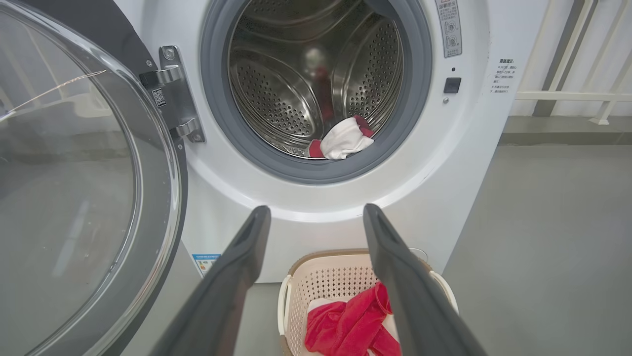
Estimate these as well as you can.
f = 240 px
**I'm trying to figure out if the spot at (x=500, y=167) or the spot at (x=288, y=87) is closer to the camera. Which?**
The nearer one is the spot at (x=288, y=87).

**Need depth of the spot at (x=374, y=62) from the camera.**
Estimated at 63.4cm.

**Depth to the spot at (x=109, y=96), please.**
Depth: 21.3cm.

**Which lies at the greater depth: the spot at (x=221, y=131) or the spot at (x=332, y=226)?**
The spot at (x=332, y=226).

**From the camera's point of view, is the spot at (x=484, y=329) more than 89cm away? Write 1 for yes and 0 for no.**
0

